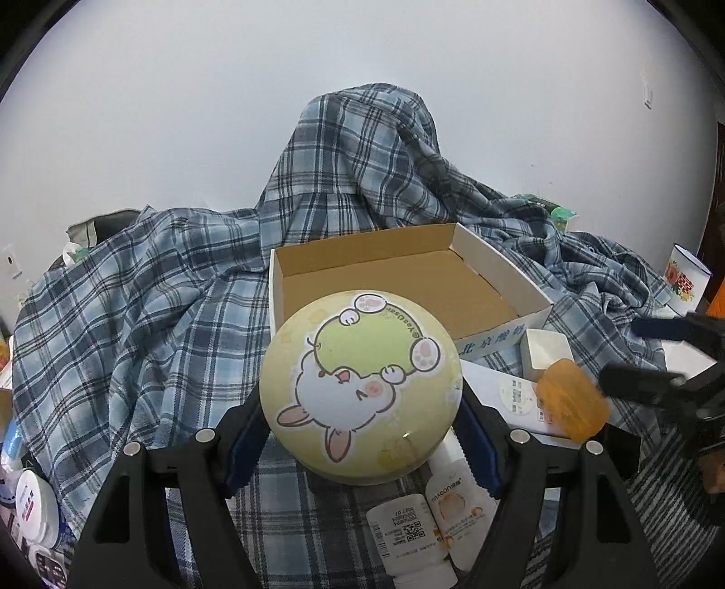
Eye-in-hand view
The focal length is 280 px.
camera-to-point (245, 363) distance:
0.223 metres
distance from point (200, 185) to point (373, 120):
0.311 metres
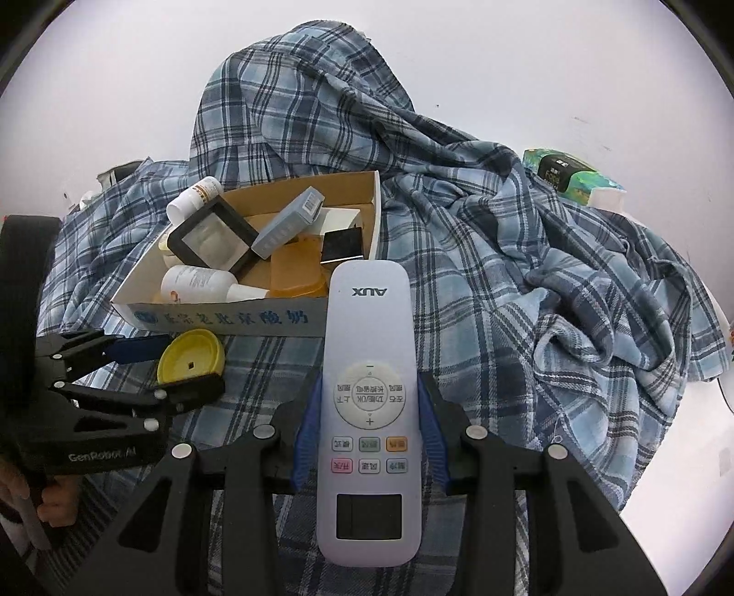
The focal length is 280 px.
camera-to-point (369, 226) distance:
0.267 metres
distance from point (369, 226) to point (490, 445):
0.232 metres
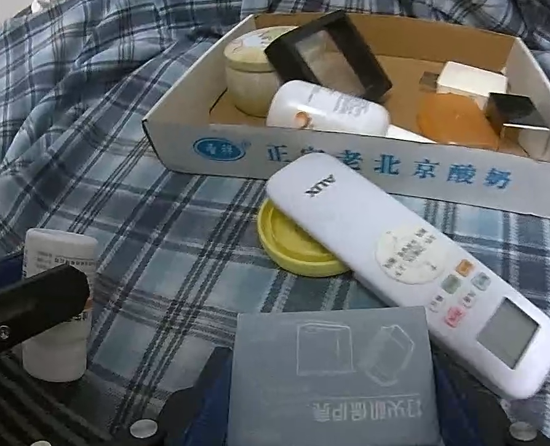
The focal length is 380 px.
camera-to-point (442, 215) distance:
0.181 metres
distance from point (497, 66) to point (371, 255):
0.251 metres
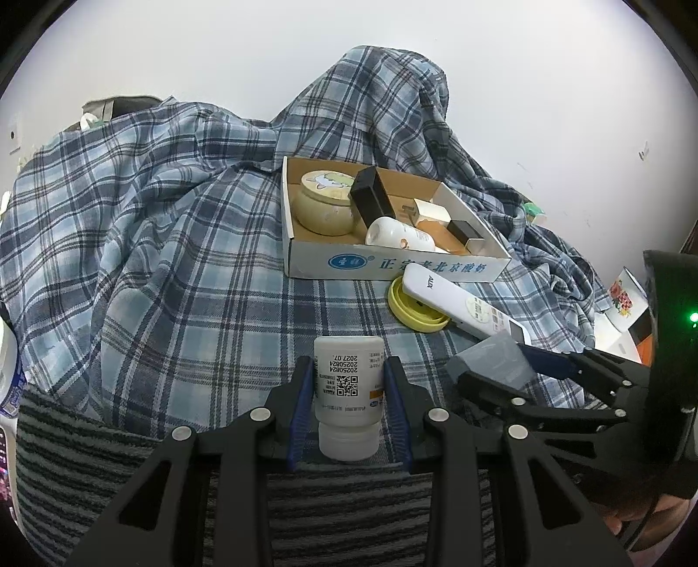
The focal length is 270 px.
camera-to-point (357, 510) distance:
0.083 metres
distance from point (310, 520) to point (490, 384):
0.118 metres
